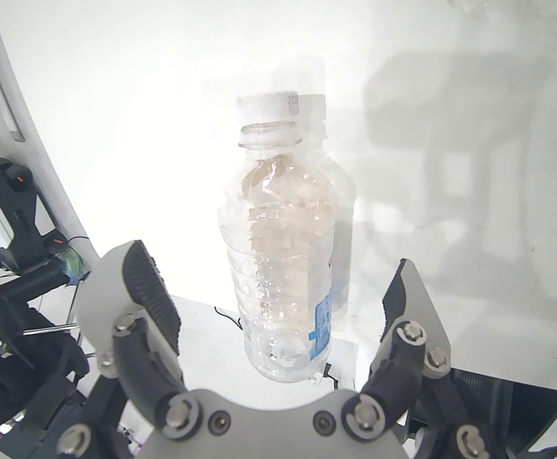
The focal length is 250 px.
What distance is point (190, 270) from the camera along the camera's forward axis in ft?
0.820

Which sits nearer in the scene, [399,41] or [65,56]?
[399,41]

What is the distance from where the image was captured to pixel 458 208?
0.135 m

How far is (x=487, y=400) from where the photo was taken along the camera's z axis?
0.541 metres

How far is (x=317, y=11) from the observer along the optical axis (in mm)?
120

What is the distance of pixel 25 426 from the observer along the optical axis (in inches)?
41.31

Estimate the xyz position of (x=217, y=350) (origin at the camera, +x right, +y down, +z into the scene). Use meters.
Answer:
(-0.380, 0.760, 1.484)

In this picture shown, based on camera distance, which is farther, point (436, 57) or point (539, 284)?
point (539, 284)

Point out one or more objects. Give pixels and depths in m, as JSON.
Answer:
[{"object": "bottle", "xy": [272, 205], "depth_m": 0.143}]

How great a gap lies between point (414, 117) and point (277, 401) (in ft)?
5.645

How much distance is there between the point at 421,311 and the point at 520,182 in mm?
89

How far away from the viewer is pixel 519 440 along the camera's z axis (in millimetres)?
508

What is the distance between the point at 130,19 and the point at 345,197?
0.176m

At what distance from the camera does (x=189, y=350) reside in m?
1.618

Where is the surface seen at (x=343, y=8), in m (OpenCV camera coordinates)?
(0.030, -0.102, 0.116)

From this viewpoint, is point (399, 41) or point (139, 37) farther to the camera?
point (139, 37)

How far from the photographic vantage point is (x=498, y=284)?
0.472ft

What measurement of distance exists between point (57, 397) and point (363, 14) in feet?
6.577
